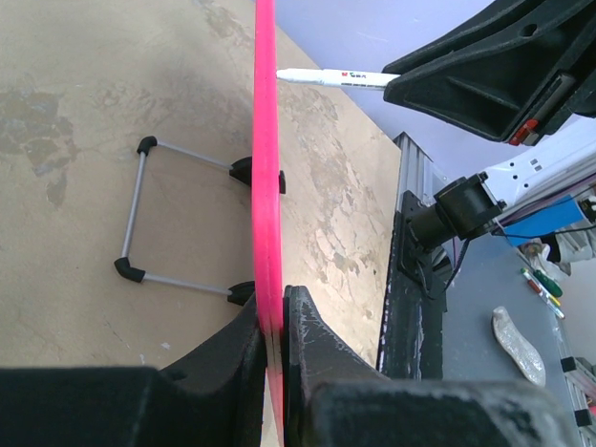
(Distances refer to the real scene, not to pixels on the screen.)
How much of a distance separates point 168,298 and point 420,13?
668 mm

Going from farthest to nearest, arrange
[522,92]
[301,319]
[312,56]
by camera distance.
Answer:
1. [312,56]
2. [522,92]
3. [301,319]

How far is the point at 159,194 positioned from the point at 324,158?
11.92 inches

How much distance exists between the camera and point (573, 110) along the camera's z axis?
0.765 ft

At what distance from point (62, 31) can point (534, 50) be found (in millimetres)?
423

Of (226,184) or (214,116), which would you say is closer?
(226,184)

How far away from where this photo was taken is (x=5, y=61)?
0.355 m

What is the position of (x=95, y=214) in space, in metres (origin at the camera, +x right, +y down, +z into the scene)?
(-0.168, -0.007, 0.341)

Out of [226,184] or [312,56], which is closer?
[226,184]

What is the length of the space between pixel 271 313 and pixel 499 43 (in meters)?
0.203

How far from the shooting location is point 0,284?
0.273m

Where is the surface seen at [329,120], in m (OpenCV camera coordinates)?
(0.055, -0.176, 0.706)

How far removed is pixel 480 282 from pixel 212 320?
589mm

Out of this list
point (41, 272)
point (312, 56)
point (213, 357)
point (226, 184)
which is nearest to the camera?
point (213, 357)

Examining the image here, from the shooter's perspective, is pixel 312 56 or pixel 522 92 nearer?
pixel 522 92

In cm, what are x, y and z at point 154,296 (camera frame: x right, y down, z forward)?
(-11.9, 6.1, 34.1)

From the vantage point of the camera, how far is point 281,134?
585mm

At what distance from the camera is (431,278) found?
2.093ft

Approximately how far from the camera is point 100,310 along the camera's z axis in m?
0.307

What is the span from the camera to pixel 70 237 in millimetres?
318

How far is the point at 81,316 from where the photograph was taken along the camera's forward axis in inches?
11.67

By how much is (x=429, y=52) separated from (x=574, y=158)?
39.4 cm

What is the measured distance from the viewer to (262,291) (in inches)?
3.87
